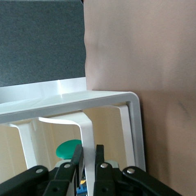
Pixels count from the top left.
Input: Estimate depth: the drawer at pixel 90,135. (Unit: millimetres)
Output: Looks like 155 millimetres.
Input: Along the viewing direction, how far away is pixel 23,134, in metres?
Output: I'd estimate 0.186 metres.
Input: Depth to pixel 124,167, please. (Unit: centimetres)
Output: Its depth is about 24.9 centimetres.
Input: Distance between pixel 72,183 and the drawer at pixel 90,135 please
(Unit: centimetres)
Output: Straight line: 6.0 centimetres.
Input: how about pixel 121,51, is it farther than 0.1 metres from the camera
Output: Yes.
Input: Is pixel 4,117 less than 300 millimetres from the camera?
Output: Yes.
